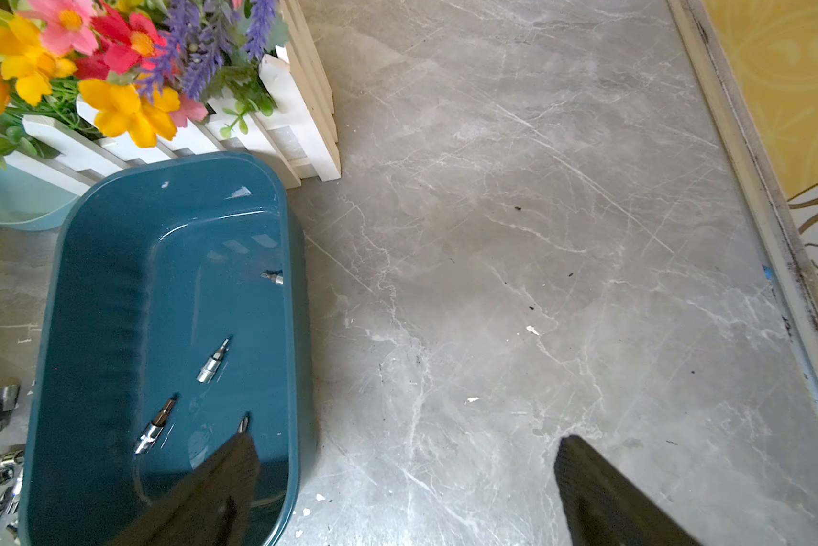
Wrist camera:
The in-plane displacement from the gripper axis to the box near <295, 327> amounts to 6.8cm to the left and 3.5cm down.
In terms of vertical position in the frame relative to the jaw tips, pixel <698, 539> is further down.
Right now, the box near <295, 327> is 12.9cm from the gripper tips.
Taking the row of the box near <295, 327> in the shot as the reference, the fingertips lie below it.
